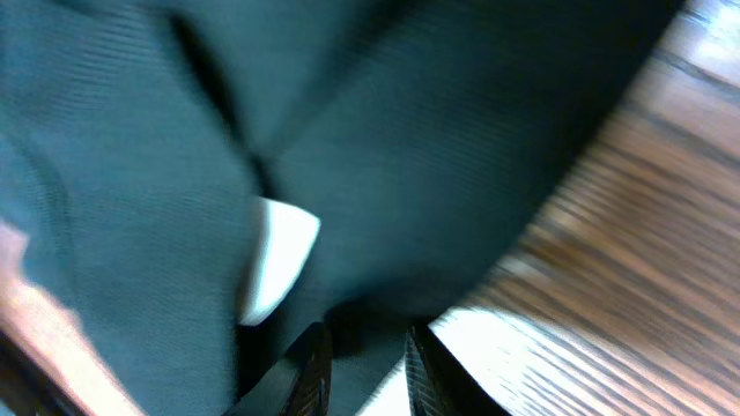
What's the sideways correction so the jaws line up with the tiny white tag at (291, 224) (inches)? Return JSON. Positive means right.
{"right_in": -0.9}
How far should the end effector advance along its axis to be level with the tiny white tag (inches)? Return JSON.
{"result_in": 1.1}
In the gripper frame, how far must I translate up or down so I'm aligned with the tiny white tag (inches)? Return JSON. Positive means up.
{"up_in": 0.8}
